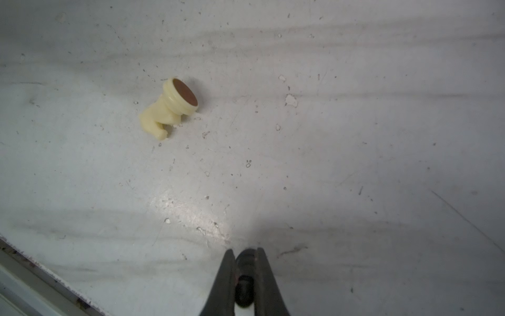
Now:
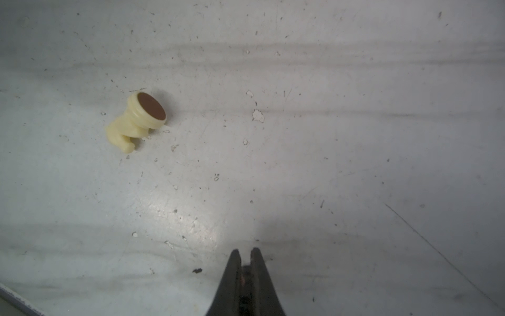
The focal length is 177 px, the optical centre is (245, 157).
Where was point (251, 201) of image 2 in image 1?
[284, 188]
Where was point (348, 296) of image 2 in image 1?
[390, 287]
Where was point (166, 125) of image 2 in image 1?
[197, 112]
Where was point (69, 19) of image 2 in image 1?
[103, 13]
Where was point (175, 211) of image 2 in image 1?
[207, 197]
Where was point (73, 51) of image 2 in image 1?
[107, 43]
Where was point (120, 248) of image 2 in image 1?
[154, 234]
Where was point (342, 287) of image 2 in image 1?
[383, 278]
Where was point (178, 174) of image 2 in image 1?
[210, 161]
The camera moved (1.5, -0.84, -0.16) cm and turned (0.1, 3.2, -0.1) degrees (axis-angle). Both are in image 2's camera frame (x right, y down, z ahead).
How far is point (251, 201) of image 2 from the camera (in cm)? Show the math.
In image 1: (284, 188)
Lens distortion: small
Corrected for the turn = (284, 188) rotated by (-0.1, -3.2, 0.1) degrees = (274, 188)
Shift in x = 274 - 251 = 23 px
Pixels from centre = 274 - 245 = 29 px
Depth = (focal length * move right - pixels from centre * move ahead) / shift = (177 * 1.5 - 29 * (-0.16)) / 23 = (265.5 - (-4.64)) / 23 = 270.14 / 23 = 11.7 cm
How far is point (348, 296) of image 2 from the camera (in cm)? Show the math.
In image 1: (390, 287)
Lens distortion: small, but non-square pixels can throw off triangulation
Depth by eye: about 10.8 cm
